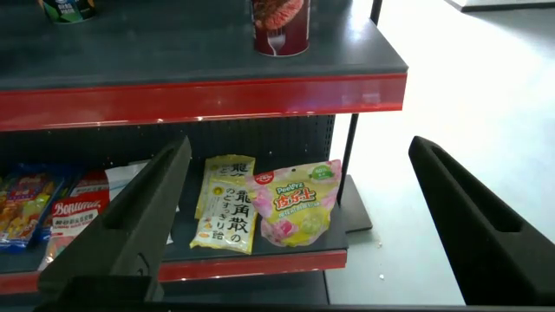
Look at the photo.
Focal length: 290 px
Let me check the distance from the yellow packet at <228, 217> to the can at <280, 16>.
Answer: 466mm.
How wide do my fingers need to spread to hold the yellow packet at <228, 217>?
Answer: 119mm.
